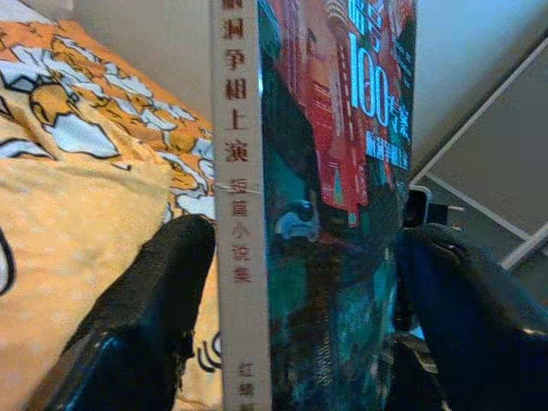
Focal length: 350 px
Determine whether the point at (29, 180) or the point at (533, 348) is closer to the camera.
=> the point at (533, 348)
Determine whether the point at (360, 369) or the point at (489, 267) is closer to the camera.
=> the point at (489, 267)
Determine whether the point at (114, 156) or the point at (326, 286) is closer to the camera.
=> the point at (326, 286)
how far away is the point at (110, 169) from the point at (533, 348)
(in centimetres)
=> approximately 54.8 cm
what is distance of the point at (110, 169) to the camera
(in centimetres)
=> approximately 51.3 cm
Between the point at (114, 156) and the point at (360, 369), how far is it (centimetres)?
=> approximately 60.9 cm
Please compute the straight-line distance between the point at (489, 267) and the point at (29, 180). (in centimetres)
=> approximately 49.0 cm
